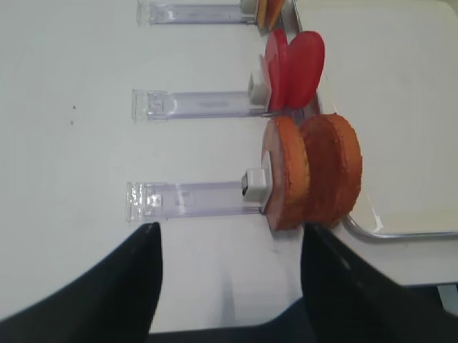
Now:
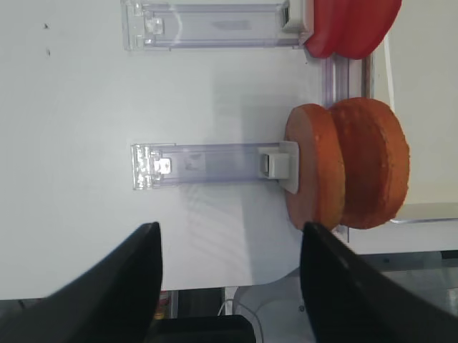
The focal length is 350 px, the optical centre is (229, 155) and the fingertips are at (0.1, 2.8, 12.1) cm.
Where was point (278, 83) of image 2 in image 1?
[253, 139]
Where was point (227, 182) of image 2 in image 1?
[214, 216]
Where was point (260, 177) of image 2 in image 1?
[244, 207]
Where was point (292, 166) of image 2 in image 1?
[267, 176]
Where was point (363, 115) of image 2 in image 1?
[321, 125]
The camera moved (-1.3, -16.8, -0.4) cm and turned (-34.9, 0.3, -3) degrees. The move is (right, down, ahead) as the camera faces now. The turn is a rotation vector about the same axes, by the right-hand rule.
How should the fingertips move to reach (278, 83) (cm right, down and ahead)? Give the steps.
Same point in image 1: (253, 139)
Lens distortion: small
Corrected for the turn = (253, 139) rotated by (34.9, -0.3, 3) degrees = (265, -112)
Parallax in y = -112 - 83 = -195 px
Pixels from centre = -112 - 155 = -267 px
Depth = (focal length * move down - pixels from centre * move ahead) / parallax = (350 * (-16.8) - (-267) * (-0.4)) / (-195) = (-5880 - 106.8) / (-195) = -5986.8 / (-195) = 30.7 cm
Right of the camera = (x - centre x) * depth / focal length = (278 - 229) * 30.7 / 350 = 4.3 cm
Down from the camera = (y - centre y) * depth / focal length = (83 - 155) * 30.7 / 350 = -6.3 cm
Offset = (right, down, depth) - fingertips = (4.3, -6.3, 30.7) - (0.1, 2.8, 12.1) = (4.2, -9.1, 18.6) cm
Would closing now pinch that exact spot? no
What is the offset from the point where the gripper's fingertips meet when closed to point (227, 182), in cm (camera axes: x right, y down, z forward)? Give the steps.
Same point in image 1: (214, 216)
Lens distortion: small
Corrected for the turn = (214, 216) rotated by (34.9, -0.3, 3) degrees = (213, -9)
Parallax in y = -9 - 182 = -191 px
Pixels from centre = -9 - 155 = -164 px
Depth = (focal length * move down - pixels from centre * move ahead) / parallax = (350 * (-16.8) - (-164) * (-0.4)) / (-191) = (-5880 - 65.6) / (-191) = -5945.6 / (-191) = 31.1 cm
Right of the camera = (x - centre x) * depth / focal length = (227 - 229) * 31.1 / 350 = -0.2 cm
Down from the camera = (y - centre y) * depth / focal length = (182 - 155) * 31.1 / 350 = 2.4 cm
Offset = (right, down, depth) - fingertips = (-0.2, 2.4, 31.1) - (0.1, 2.8, 12.1) = (-0.3, -0.4, 19.0) cm
Would closing now pinch that exact spot? no
